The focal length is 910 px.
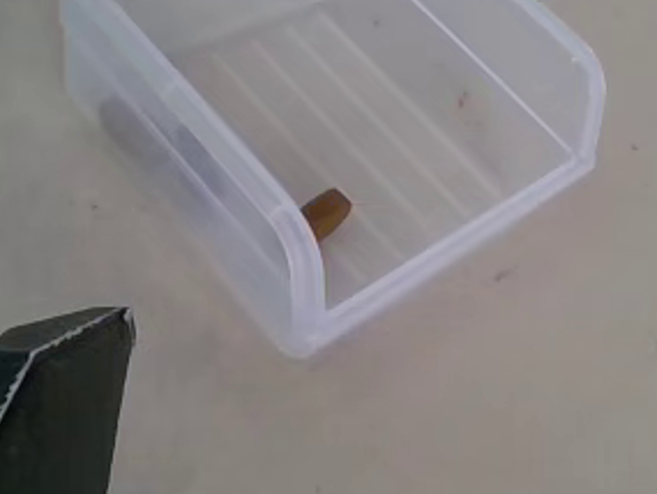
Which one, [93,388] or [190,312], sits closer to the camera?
[93,388]

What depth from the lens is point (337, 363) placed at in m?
0.205

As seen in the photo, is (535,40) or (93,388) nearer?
(93,388)

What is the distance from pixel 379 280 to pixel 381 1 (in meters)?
0.105

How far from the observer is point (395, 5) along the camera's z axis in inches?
10.53

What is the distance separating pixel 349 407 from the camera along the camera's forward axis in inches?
7.80

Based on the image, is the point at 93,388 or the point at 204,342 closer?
the point at 93,388

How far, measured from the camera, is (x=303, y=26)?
0.884ft

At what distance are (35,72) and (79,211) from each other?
0.046 metres

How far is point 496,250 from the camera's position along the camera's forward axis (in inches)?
9.43

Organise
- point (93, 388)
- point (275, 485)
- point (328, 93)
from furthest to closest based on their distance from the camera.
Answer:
1. point (328, 93)
2. point (275, 485)
3. point (93, 388)

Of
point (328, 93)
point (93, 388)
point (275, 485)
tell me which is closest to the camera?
point (93, 388)

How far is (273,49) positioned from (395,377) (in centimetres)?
10.6

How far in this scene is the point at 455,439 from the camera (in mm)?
199

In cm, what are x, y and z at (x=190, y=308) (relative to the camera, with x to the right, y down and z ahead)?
(-3.1, 1.4, 20.4)

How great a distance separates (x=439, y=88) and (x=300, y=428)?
0.119 m

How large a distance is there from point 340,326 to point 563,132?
3.68 inches

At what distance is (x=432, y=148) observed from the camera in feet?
0.840

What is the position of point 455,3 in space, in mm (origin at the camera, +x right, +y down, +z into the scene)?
(36, -69, 256)

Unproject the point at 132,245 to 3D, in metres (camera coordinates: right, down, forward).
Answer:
(-0.045, 0.000, 0.210)

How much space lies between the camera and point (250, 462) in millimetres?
185

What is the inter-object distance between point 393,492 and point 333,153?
9.5 centimetres

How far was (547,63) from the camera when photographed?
24.8 cm
